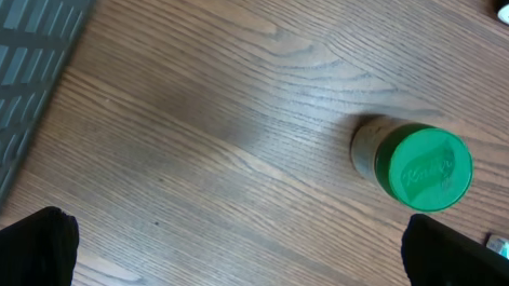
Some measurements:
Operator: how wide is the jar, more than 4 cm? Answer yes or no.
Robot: Yes
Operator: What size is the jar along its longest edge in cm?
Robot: Approx. 10.0 cm
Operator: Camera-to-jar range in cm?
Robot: Approx. 26.2 cm
